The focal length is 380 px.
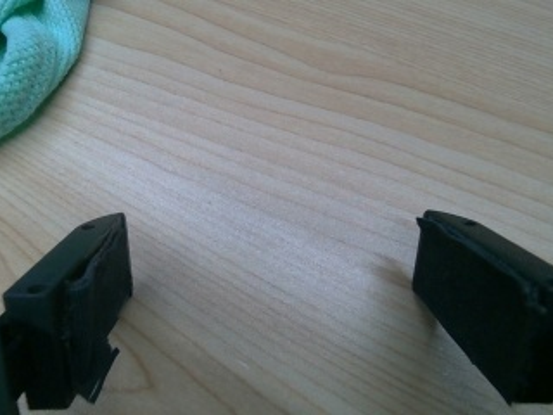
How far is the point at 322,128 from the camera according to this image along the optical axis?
132 mm

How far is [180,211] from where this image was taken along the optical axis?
112 mm

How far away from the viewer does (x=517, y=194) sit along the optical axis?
12.5cm

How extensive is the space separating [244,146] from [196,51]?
51 millimetres

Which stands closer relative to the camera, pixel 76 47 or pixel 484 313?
pixel 484 313

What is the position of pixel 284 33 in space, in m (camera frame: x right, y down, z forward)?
(0.003, -0.072, 0.155)

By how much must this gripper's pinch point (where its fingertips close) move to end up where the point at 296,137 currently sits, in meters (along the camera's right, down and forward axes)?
(0.008, -0.030, 0.017)

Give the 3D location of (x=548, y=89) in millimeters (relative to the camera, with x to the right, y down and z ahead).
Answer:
(101, -44, 149)

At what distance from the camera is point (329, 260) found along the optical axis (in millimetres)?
109

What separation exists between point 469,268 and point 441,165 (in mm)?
62

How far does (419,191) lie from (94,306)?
10.0cm

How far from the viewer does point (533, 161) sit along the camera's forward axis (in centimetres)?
13.2

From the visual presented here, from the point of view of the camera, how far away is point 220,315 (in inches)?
3.88

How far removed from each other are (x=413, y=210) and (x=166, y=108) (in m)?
0.090

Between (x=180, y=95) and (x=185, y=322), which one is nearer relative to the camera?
(x=185, y=322)

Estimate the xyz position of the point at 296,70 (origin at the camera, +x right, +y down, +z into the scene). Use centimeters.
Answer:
(0.7, -5.3, 14.5)

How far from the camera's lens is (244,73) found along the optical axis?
142 millimetres

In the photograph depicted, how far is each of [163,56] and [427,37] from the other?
0.354 feet

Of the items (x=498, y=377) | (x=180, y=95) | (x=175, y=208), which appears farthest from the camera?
(x=180, y=95)

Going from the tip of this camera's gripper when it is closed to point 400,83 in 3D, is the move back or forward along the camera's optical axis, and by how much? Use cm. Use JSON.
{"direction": "forward", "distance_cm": 3.3}

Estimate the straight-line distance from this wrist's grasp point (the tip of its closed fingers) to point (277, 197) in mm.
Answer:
11

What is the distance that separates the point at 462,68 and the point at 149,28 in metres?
0.126

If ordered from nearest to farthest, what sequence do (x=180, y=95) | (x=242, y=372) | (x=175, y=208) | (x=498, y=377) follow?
(x=498, y=377), (x=242, y=372), (x=175, y=208), (x=180, y=95)

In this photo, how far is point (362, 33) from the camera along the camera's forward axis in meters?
0.158

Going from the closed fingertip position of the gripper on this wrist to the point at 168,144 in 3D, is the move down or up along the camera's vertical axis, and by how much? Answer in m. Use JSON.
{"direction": "up", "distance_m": 0.028}

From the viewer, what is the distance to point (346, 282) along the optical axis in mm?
106

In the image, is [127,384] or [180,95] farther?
[180,95]
